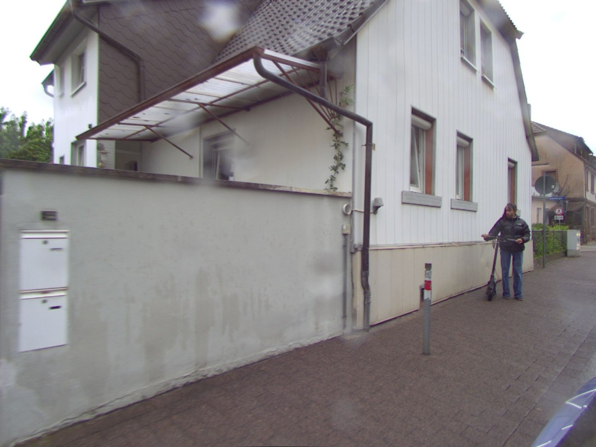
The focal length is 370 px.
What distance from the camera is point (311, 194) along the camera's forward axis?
13.9 feet

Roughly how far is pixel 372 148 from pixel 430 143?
2.05 meters

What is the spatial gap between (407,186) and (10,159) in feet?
71.2

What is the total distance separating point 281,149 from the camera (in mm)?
5539

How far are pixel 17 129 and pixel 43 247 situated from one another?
2194cm

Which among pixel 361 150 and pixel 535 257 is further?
pixel 535 257

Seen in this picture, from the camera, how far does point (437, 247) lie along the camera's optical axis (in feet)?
20.6

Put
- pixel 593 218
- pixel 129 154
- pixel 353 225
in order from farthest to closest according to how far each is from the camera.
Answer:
pixel 593 218 > pixel 129 154 > pixel 353 225

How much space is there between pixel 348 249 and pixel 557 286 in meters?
6.54

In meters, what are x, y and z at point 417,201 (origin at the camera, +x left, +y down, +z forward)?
(-1.83, -0.33, 5.79)

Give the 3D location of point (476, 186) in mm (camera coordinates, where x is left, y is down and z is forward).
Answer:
(-3713, -746, 7864)

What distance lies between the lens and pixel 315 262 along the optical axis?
4244mm

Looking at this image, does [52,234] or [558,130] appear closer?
[52,234]

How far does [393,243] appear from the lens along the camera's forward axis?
17.3ft

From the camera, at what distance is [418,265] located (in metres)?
5.76

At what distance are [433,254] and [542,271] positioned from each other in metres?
6.43

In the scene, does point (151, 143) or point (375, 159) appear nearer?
point (375, 159)

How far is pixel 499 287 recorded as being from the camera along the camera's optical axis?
7.23 meters

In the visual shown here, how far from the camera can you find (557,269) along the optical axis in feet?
37.3

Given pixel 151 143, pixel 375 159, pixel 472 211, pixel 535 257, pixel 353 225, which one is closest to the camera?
pixel 353 225

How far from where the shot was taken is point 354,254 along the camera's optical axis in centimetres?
466

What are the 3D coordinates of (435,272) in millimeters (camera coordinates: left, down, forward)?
(-2271, 778, 6241)

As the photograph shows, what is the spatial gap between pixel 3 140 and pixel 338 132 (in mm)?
21973
